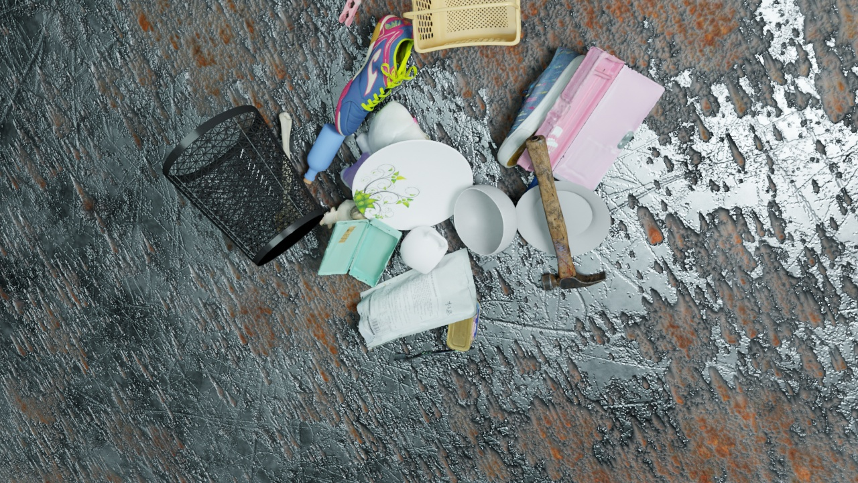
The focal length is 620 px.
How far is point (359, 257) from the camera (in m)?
1.22
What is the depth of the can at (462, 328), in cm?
126.2
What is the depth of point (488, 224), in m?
1.14
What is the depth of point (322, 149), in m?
1.23
